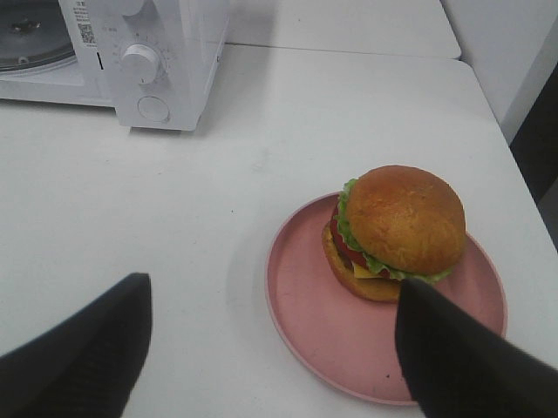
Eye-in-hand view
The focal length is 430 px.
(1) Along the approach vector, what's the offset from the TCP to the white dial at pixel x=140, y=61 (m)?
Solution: 0.363 meters.
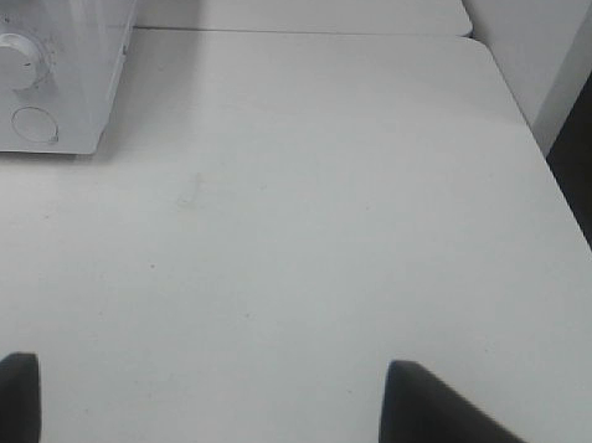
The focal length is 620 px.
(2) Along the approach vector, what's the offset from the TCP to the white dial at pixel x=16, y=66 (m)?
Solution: 0.366 meters.
